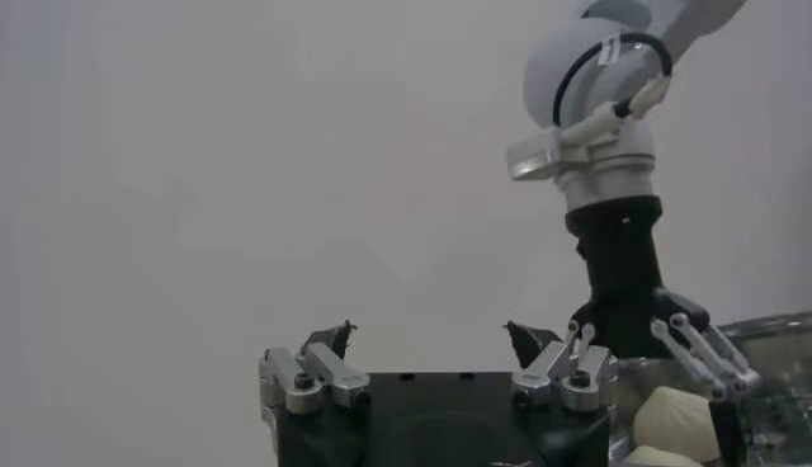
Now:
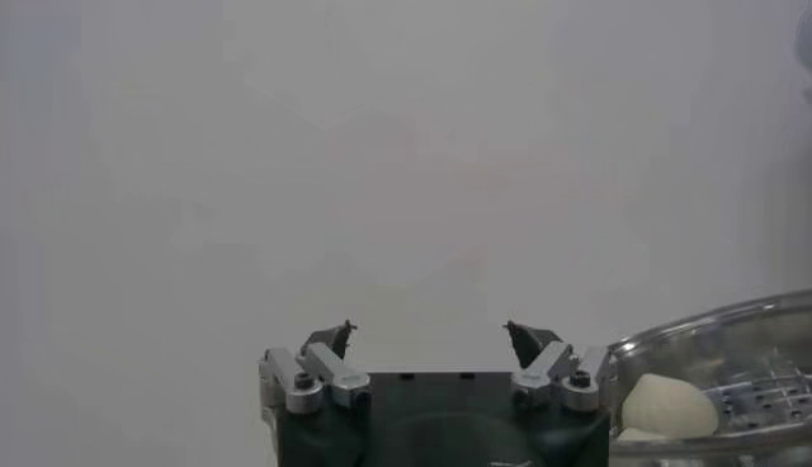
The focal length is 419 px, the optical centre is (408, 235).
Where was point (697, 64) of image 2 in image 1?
[726, 62]
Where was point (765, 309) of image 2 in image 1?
[790, 325]
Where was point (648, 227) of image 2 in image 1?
[667, 231]
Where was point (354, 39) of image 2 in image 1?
[371, 30]
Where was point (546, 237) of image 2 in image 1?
[560, 238]
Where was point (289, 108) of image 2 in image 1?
[304, 100]
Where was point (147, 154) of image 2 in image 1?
[161, 143]
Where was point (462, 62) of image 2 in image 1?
[481, 56]
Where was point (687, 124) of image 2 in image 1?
[712, 125]
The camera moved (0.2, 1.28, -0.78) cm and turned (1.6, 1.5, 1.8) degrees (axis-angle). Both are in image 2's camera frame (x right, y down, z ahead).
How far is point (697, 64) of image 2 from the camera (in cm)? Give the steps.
In image 1: (726, 62)
Lens distortion: small
Corrected for the turn = (726, 62) rotated by (-1.6, -1.5, -1.8) degrees = (700, 69)
Disparity in y = 69 - 64 = 5 px, too small to triangulate
Depth by eye ≈ 78.4 cm
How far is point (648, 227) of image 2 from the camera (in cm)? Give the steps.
In image 1: (667, 231)
Lens distortion: small
Corrected for the turn = (667, 231) rotated by (-1.6, -1.5, -1.8) degrees = (652, 235)
Disparity in y = 235 - 227 = 8 px, too small to triangulate
Depth by eye ≈ 71.1 cm
